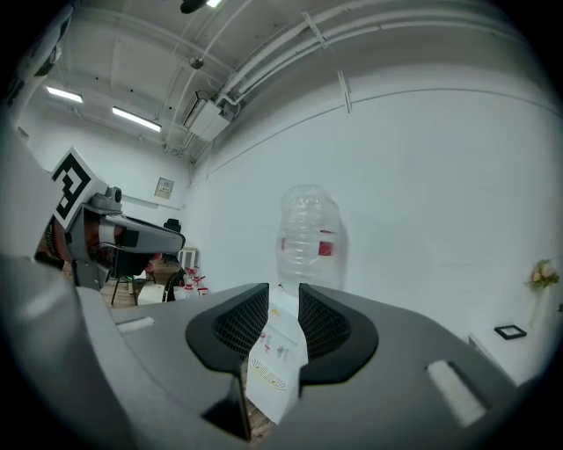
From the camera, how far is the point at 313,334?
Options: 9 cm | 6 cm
9 cm
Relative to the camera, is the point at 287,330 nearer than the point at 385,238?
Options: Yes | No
Yes
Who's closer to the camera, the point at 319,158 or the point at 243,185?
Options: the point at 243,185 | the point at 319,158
the point at 319,158
